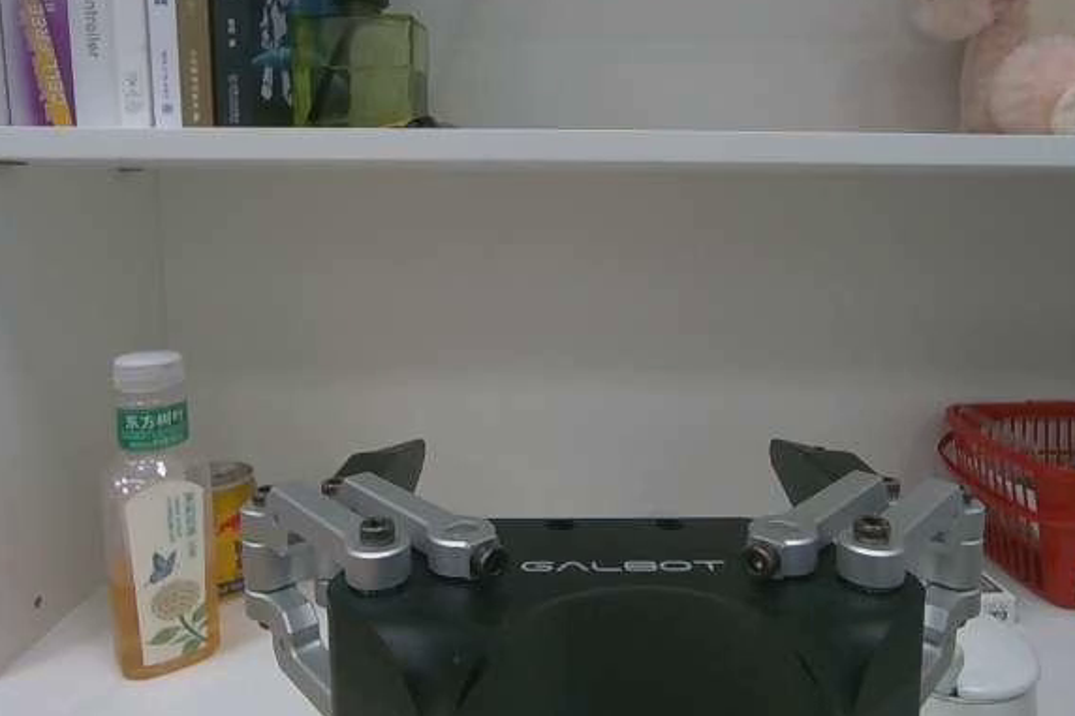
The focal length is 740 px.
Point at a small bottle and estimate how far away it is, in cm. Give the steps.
Location: (158, 498)
Edges: (147, 352), (167, 671)
Size in the image = √((167 - 147)² + (671 - 352)²) = 320 px
True size ≈ 20.7 cm
Distance from the camera = focal length · true size / size in the image = 740 · 20.7 / 320 = 47.9 cm
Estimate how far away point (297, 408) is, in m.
0.686
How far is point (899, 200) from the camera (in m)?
0.672
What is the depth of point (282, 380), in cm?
68.3
